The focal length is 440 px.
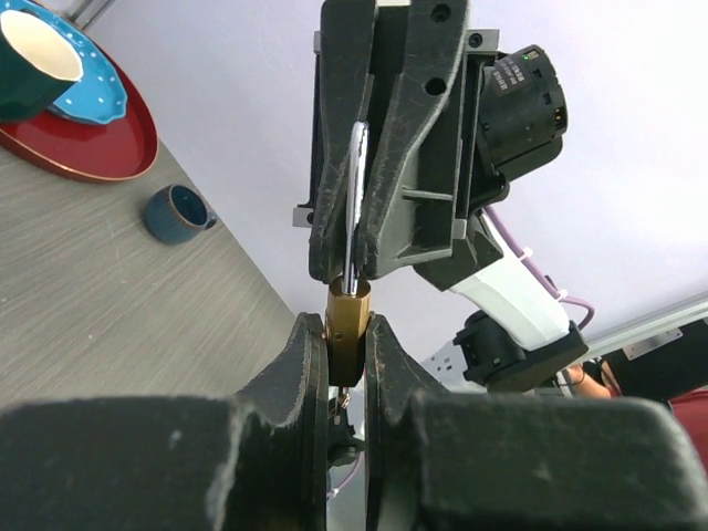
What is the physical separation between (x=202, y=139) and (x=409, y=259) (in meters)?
0.763

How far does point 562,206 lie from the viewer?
2.503ft

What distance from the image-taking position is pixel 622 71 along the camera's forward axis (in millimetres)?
659

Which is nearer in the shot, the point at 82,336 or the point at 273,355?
the point at 82,336

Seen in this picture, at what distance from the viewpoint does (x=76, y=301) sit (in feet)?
1.637

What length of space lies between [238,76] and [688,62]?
2.344 ft

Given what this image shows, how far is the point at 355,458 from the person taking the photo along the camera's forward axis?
2.066ft

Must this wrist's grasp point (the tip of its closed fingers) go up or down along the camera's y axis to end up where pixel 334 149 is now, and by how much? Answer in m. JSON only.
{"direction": "up", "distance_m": 0.057}

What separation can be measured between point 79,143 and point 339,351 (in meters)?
0.647

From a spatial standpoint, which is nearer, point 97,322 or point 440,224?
point 440,224

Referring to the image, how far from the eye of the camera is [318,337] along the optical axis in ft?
0.387

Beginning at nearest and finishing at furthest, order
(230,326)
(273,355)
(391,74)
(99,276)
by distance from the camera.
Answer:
(391,74) < (99,276) < (230,326) < (273,355)

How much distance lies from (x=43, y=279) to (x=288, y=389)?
1.699ft

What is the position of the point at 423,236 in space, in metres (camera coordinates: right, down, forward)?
(0.028, -0.013, 0.180)

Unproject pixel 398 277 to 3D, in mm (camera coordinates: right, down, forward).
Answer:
(88, 19, 878)

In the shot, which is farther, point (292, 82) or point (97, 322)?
point (292, 82)

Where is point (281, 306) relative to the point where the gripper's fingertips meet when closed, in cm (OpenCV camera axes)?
(-14.3, 6.0, 71.6)

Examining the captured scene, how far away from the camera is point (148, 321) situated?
574 mm

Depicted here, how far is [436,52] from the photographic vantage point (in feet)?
0.505

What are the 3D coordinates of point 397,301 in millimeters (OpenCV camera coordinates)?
(88, 70, 903)

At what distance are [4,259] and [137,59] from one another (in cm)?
48.9

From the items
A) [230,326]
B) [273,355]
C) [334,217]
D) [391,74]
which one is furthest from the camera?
[273,355]

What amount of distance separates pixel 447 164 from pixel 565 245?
71.2 centimetres

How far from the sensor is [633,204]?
2.437ft

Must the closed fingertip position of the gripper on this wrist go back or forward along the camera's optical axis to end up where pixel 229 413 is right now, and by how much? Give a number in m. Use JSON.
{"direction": "back", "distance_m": 0.112}

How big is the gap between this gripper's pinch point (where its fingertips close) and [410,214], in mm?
52

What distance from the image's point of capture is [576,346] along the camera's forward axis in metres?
0.450
